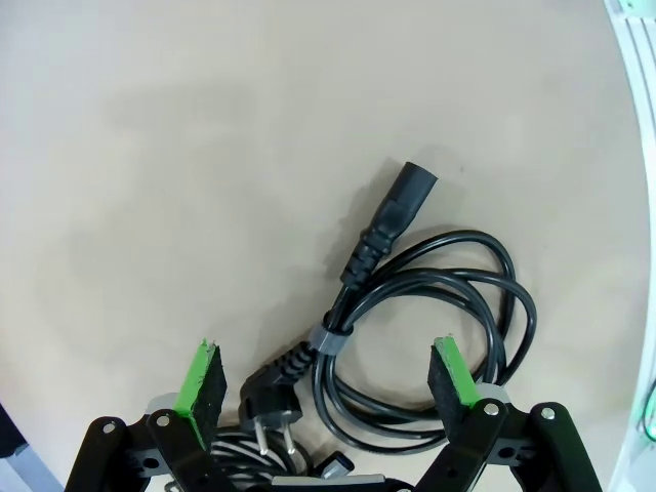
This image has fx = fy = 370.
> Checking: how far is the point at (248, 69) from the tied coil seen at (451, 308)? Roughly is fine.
16 centimetres
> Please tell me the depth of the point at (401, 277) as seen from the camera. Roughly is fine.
17 centimetres
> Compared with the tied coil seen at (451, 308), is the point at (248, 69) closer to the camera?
Yes
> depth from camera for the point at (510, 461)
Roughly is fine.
9 centimetres
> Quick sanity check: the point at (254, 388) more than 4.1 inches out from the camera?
Yes
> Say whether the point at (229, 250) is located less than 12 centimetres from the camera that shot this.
No
